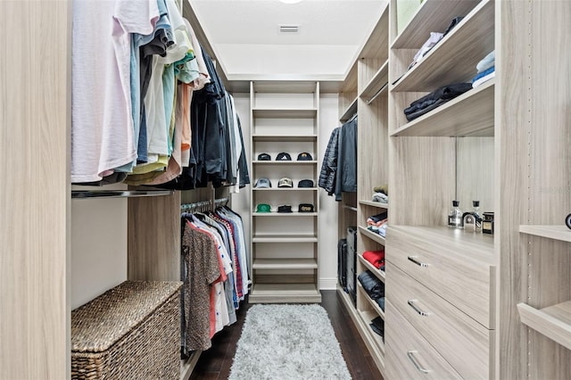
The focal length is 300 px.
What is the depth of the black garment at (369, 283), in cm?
209.4
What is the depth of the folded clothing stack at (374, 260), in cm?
210.5
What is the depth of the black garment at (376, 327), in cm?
205.3
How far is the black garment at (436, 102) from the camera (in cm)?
134.1
